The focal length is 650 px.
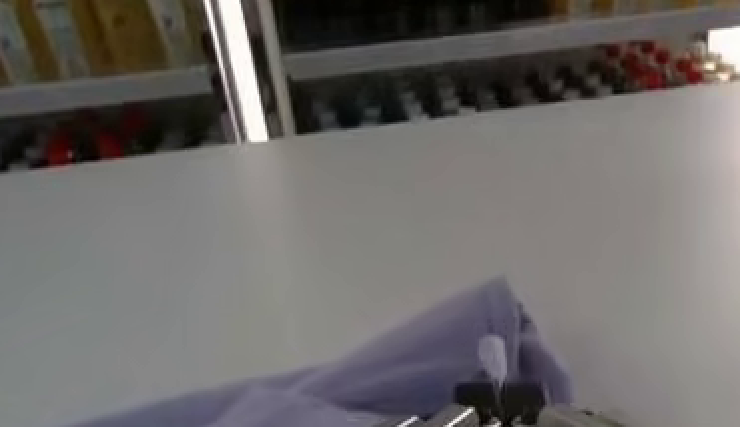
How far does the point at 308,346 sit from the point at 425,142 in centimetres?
23.9

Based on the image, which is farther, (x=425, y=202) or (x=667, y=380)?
(x=425, y=202)

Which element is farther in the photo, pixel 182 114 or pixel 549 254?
pixel 182 114

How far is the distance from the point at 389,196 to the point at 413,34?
0.678 meters

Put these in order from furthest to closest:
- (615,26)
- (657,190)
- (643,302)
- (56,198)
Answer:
(615,26), (56,198), (657,190), (643,302)

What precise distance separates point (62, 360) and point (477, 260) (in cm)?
20.5

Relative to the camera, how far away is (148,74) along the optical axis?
1.026 m

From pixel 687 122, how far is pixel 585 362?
0.299 m

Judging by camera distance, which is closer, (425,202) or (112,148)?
(425,202)

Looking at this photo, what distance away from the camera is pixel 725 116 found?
486 mm

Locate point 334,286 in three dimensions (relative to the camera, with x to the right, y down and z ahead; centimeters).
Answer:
(-1.7, 3.8, 34.8)

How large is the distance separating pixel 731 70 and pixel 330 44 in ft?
2.535

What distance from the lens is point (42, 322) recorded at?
1.159 feet

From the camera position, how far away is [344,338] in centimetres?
31.0

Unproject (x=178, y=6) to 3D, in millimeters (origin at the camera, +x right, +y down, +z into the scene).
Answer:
(-268, -296, 1013)

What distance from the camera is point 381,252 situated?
0.373m

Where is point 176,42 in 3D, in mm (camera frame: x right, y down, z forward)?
(-276, -249, 1031)

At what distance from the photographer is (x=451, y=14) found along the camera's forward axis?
3.436 feet

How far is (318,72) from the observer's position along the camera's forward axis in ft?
3.435

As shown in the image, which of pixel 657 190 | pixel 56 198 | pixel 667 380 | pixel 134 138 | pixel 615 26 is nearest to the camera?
pixel 667 380

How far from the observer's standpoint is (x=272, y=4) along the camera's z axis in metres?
1.015

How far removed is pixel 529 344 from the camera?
0.264 metres

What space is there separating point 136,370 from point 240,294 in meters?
0.064
